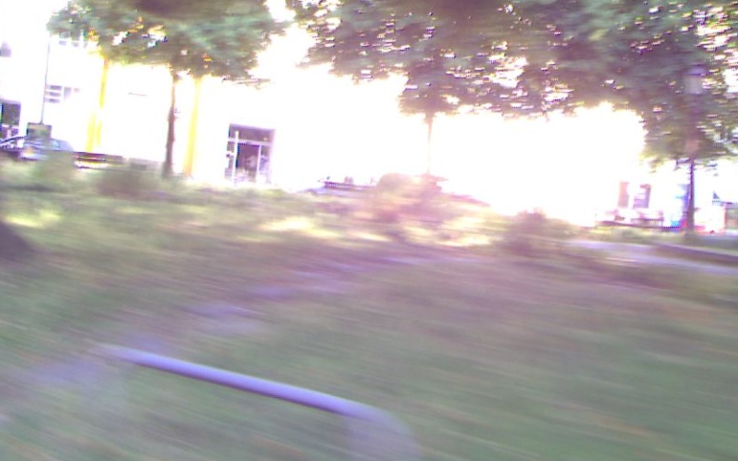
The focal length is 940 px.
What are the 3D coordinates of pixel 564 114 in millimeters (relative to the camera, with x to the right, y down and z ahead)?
(4977, -2834, 23655)

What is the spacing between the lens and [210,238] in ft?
31.1

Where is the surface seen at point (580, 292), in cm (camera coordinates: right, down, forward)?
(168, 47, 741)

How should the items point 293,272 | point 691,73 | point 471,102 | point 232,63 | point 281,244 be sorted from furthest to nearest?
point 691,73 > point 471,102 > point 232,63 > point 281,244 > point 293,272

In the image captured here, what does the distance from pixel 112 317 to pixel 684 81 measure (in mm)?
21115

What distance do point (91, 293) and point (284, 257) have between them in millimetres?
2135

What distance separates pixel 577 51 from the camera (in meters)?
22.6

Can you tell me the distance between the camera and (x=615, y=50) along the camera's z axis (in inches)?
983

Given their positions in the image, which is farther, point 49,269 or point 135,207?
point 135,207

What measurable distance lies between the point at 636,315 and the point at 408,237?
4744mm

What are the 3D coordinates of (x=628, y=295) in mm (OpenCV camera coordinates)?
(2175, 518, 7789)

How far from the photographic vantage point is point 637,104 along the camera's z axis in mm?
24359

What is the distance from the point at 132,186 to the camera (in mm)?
13047

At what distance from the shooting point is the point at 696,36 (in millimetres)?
25017

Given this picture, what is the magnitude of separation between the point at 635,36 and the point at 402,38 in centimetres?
648

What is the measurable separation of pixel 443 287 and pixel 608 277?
1892mm

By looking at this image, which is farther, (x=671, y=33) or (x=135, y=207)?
(x=671, y=33)

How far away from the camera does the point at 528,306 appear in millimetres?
6785

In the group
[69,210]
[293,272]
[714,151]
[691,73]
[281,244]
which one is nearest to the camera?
[293,272]

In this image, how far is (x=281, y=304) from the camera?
7190 millimetres

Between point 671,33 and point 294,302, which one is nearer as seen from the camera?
point 294,302

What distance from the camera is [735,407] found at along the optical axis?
195 inches

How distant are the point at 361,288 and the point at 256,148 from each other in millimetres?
55693
